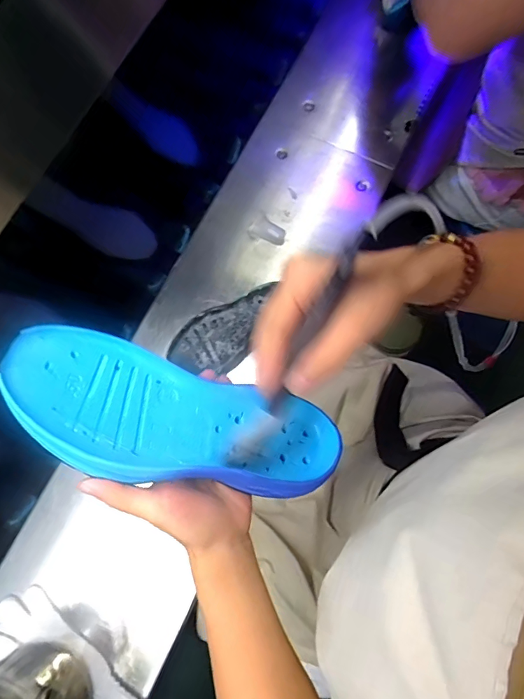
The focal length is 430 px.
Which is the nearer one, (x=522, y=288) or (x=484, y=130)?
(x=522, y=288)

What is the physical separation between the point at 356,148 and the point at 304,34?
13.72 inches

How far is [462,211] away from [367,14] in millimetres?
440

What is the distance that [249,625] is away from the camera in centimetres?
29.1

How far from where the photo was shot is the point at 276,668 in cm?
29.0

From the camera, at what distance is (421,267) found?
0.278 m

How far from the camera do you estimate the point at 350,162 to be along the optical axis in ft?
2.437

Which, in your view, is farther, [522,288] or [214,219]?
[214,219]

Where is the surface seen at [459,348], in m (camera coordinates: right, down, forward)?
(0.218, -0.001, 0.476)

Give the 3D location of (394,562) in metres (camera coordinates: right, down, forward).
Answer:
(0.078, 0.125, 0.251)

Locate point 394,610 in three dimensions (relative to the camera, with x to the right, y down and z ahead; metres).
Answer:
(0.072, 0.142, 0.233)

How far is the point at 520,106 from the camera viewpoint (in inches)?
32.74

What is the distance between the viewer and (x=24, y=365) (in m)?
0.278

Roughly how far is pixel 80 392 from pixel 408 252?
23.8cm

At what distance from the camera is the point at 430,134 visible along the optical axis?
0.911m

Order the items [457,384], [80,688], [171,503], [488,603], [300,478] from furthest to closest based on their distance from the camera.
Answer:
[457,384] → [80,688] → [300,478] → [171,503] → [488,603]

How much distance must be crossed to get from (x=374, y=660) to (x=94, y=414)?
0.730ft

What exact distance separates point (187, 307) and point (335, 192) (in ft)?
1.029

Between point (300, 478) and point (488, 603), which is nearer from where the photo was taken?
point (488, 603)

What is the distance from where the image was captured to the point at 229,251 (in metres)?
0.670

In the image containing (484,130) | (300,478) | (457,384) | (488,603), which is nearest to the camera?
(488,603)

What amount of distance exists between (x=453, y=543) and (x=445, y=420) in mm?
311

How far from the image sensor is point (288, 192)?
0.705 metres
